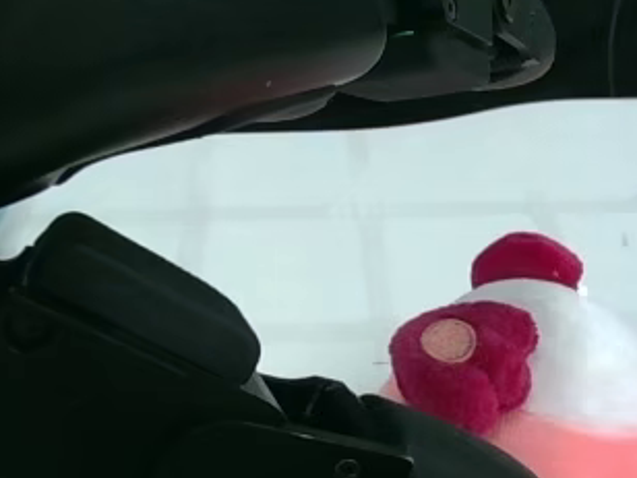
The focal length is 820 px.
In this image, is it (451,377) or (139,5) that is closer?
(139,5)

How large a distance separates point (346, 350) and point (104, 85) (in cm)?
29.4

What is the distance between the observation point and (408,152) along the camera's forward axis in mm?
484

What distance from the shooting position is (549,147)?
488mm

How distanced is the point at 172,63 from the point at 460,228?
363 millimetres

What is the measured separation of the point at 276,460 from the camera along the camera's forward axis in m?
0.094

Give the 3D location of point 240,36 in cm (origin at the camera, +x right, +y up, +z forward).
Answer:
(-0.7, 1.8, 7.4)

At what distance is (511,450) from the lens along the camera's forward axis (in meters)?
0.196

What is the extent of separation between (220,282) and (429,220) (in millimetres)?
115

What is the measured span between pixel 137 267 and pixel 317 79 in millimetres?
30

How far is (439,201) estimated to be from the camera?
443mm

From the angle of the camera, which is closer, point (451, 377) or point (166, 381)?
point (166, 381)

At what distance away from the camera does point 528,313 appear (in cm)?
21.3

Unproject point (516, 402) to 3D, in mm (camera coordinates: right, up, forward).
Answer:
(49, -40, 198)

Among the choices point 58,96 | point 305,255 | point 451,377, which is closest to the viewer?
point 58,96

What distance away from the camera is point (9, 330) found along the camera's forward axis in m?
0.084

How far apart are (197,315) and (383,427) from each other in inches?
1.15

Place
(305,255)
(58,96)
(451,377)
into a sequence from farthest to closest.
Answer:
(305,255) > (451,377) > (58,96)

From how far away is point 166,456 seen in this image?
0.297ft

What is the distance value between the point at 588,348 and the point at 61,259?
0.507 ft

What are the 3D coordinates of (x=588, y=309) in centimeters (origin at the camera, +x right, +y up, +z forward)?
(7.4, -1.9, 21.8)

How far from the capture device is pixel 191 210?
43.8cm

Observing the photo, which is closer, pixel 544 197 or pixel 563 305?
pixel 563 305
